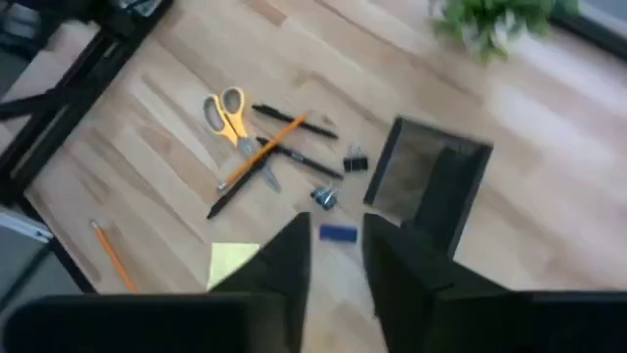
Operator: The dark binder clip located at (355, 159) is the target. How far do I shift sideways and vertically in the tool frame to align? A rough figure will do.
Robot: 2 inches to the right / 3 inches down.
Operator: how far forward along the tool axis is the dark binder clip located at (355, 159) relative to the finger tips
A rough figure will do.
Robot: 13 inches.
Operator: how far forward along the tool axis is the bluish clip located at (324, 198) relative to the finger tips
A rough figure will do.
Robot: 12 inches.
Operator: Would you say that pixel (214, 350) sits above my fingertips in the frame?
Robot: No.
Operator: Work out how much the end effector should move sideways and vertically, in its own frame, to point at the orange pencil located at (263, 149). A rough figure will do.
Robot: 3 inches to the left / 3 inches down.
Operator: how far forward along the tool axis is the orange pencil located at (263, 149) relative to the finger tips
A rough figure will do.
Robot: 14 inches.
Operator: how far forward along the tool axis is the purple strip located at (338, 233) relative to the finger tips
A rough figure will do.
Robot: 11 inches.
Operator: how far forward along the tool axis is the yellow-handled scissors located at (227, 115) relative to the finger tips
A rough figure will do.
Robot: 16 inches.
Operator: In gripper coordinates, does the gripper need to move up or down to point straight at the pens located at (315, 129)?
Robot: Down.
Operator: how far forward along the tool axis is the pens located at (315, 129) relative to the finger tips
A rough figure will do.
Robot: 14 inches.
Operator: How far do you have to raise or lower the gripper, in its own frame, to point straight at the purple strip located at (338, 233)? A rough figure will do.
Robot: 7 inches down.
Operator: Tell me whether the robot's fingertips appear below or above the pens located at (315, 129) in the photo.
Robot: Below.
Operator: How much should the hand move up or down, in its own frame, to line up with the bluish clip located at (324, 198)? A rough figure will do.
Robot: 5 inches down.
